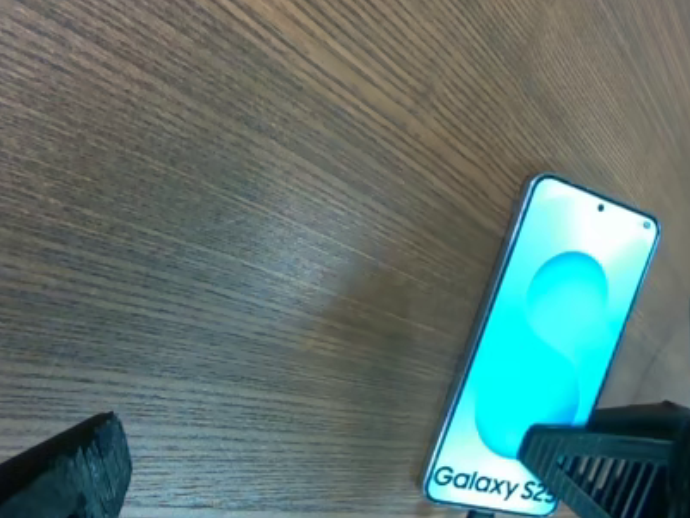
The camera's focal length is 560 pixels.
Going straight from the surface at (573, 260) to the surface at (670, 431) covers 8 cm.
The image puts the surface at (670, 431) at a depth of 22 cm.
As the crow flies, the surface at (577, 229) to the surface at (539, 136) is 4 cm.
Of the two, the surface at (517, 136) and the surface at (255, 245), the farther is the surface at (517, 136).
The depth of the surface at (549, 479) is 23 cm.
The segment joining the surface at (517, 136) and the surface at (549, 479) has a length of 15 cm.
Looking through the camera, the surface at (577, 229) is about 23 cm away.
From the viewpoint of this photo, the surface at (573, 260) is 23 cm away.
